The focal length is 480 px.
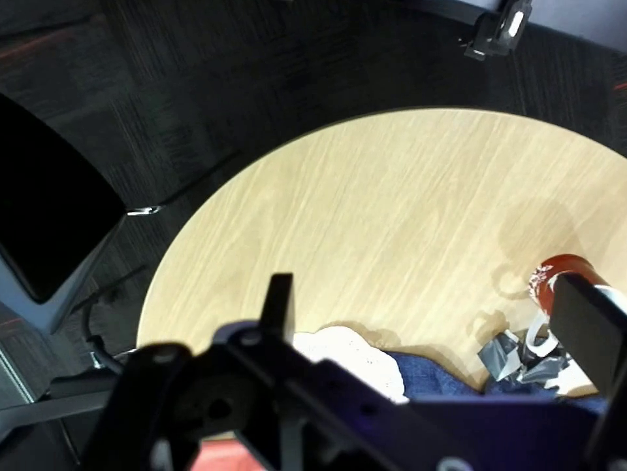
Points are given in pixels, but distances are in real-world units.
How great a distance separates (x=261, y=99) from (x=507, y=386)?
0.974 metres

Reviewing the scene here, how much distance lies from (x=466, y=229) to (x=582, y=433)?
57.3 centimetres

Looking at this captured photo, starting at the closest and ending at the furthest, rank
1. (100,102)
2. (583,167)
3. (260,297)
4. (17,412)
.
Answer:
1. (583,167)
2. (260,297)
3. (17,412)
4. (100,102)

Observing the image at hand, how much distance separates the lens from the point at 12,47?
4.438 feet

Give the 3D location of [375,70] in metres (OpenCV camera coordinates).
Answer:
(0.167, -0.440, 1.273)

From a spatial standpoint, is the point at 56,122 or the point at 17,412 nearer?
the point at 17,412

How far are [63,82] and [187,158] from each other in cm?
39.4

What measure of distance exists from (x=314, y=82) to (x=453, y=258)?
809 millimetres

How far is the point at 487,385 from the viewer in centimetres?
70.4

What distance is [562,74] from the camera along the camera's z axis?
4.013ft

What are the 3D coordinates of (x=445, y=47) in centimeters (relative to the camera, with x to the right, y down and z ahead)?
(34.4, -48.8, 123.3)

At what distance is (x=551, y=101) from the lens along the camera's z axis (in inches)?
49.15

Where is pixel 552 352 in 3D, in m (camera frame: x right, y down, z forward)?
(0.331, 0.162, 0.650)

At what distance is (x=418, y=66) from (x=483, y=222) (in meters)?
0.762

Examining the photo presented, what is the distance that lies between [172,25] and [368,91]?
549mm

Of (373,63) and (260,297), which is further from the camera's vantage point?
(373,63)

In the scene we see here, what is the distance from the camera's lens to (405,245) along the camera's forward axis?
2.137 feet

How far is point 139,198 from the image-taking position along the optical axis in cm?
147.4

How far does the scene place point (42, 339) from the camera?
5.555ft

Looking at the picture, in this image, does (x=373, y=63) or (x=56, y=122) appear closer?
(x=373, y=63)

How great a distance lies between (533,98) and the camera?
4.104ft

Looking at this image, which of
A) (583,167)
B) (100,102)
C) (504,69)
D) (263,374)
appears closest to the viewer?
(263,374)

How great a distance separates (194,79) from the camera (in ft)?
4.375
